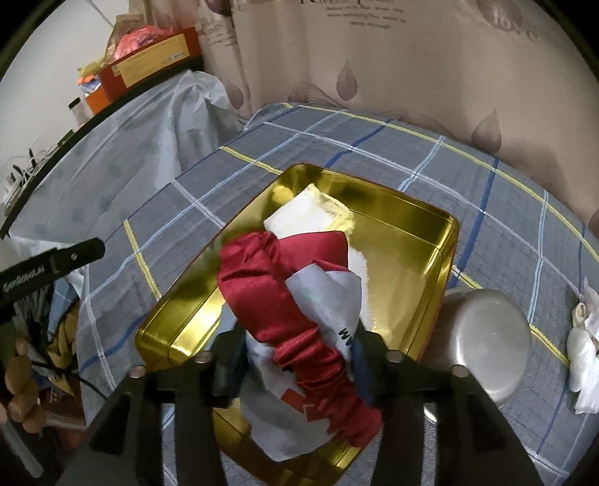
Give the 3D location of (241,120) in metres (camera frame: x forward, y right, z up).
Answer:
(0.519, -0.149, 0.349)

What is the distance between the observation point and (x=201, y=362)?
7.3 cm

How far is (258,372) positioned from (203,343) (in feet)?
0.381

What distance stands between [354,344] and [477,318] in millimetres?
106

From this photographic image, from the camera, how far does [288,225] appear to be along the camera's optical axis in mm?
212

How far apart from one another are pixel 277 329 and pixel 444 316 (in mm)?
124

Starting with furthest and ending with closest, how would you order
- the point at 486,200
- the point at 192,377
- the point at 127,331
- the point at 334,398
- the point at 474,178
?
the point at 474,178 > the point at 486,200 > the point at 127,331 > the point at 334,398 > the point at 192,377

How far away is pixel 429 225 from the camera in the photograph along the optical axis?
185 millimetres

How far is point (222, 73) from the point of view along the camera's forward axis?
406mm

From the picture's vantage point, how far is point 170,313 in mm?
169

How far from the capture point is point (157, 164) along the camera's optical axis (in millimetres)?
624

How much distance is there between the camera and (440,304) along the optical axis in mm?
124

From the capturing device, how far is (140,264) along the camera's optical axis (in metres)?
0.247

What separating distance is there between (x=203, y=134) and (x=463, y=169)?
761 mm

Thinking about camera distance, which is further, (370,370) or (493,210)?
(493,210)

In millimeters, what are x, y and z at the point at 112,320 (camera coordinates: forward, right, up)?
(204, -224, -81)

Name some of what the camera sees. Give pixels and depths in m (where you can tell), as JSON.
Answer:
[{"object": "gold tray", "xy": [419, 221], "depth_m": 0.191}, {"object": "silver round lid", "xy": [490, 337]}]

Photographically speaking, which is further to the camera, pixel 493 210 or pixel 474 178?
pixel 474 178
